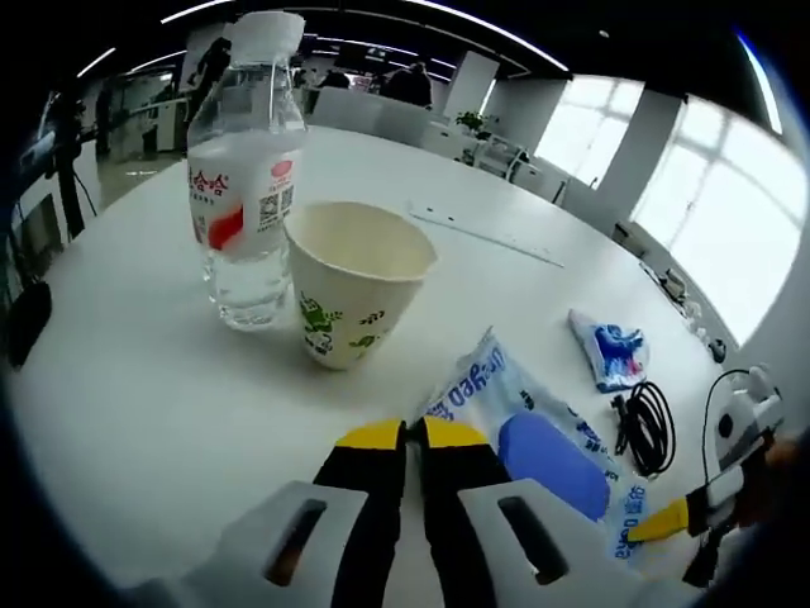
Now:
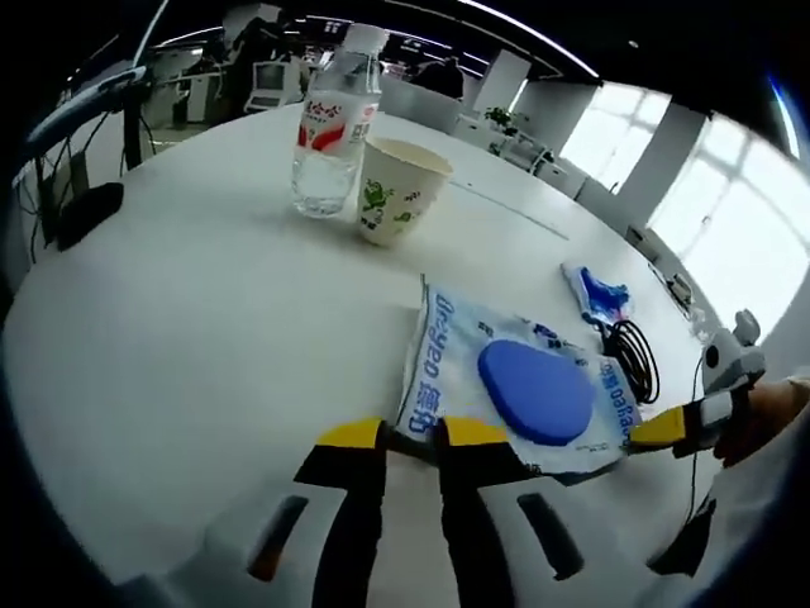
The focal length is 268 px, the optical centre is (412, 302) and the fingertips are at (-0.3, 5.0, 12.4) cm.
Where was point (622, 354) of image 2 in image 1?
[638, 419]
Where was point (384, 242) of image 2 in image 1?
[343, 366]
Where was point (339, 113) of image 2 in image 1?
[228, 186]
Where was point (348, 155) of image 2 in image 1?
[266, 246]
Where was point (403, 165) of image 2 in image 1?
[348, 278]
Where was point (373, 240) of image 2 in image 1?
[328, 363]
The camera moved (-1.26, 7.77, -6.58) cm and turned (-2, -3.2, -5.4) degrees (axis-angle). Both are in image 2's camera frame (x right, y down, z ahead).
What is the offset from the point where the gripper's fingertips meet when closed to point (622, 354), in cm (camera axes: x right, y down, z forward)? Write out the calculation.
Match in image 1: (638, 419)
Lens distortion: too large to triangulate
Depth ≈ 22.0 cm
Right of the camera ≈ 22.6 cm
Down from the camera ≈ 5.6 cm
From the fingertips = (right, down, depth) - fingertips = (22.6, 5.6, 22.0) - (-0.3, 5.0, 12.4) = (22.9, 0.6, 9.6) cm
Between the fingers? no
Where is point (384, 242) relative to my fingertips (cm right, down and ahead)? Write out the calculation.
Match in image 1: (343, 366)
Lens distortion: small
Corrected for the turn = (343, 366) rotated by (2, 3.2, 5.4) degrees = (354, 350)
Parallax in y = 350 - 242 = 108 px
Pixels from centre = 350 - 302 = 48 px
Depth = (focal length * move down - pixels from centre * move ahead) / parallax = (268 * 7.77 - 48 * (-6.58)) / 108 = (2082.36 - (-315.84)) / 108 = 2398.2 / 108 = 22.2 cm
Right of the camera = (x - centre x) * depth / focal length = (384 - 412) * 22.2 / 268 = -2.3 cm
Down from the camera = (y - centre y) * depth / focal length = (242 - 302) * 22.2 / 268 = -5.0 cm
From the fingertips = (right, down, depth) - fingertips = (-2.3, -5.0, 22.2) - (-0.3, 5.0, 12.4) = (-2.0, -10.0, 9.8) cm
Between the fingers? no
